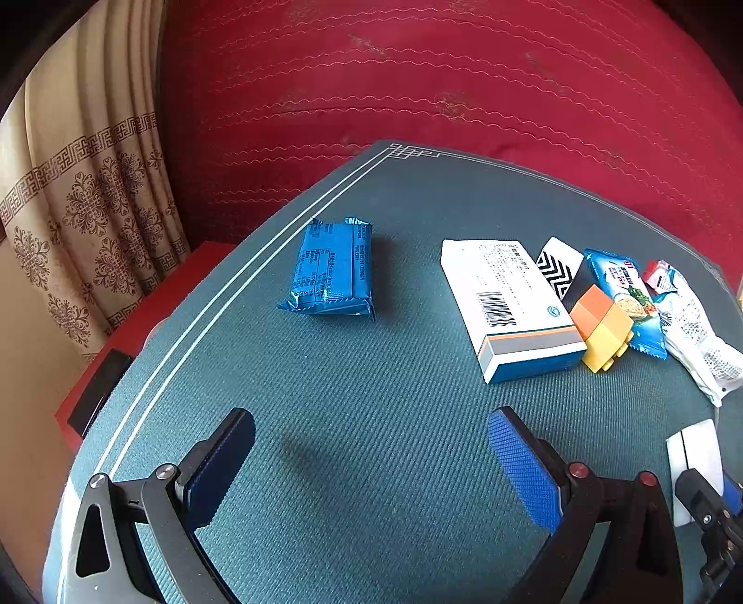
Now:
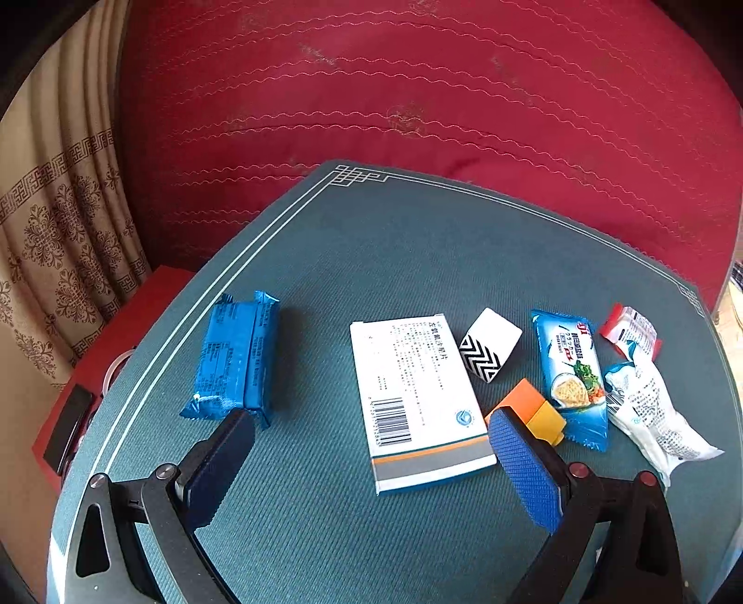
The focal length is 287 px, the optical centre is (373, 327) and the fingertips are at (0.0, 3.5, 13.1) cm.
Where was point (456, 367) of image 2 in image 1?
[538, 275]
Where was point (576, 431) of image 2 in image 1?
[638, 341]
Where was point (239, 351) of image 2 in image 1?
[341, 255]
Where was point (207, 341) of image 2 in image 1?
[304, 249]
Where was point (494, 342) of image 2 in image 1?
[564, 258]
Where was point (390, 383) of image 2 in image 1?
[488, 281]
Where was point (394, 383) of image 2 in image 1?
[491, 281]
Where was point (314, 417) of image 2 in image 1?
[415, 319]
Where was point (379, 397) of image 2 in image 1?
[482, 290]
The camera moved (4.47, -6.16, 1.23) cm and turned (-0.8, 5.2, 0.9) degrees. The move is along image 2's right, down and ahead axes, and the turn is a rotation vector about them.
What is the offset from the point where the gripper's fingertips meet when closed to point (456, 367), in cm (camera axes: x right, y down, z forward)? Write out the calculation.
Same point in image 1: (538, 275)
Lens distortion: too large to triangulate
Depth by eye ~ 16.3 cm
Right of the camera ~ 4.9 cm
Down from the camera ~ 2.4 cm
From the fingertips = (right, down, depth) - fingertips = (4.9, 2.4, 16.3) - (0.0, 3.5, 13.1) = (4.9, -1.1, 3.2) cm
Between the fingers? no
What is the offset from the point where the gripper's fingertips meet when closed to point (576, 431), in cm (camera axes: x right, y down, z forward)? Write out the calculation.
Same point in image 1: (638, 341)
Lens distortion: too large to triangulate
Depth by eye ~ 13.9 cm
Right of the camera ~ 12.8 cm
Down from the camera ~ 6.6 cm
From the fingertips = (right, down, depth) - fingertips = (12.8, 6.6, 13.9) - (0.0, 3.5, 13.1) = (12.8, 3.1, 0.8) cm
Between the fingers? no
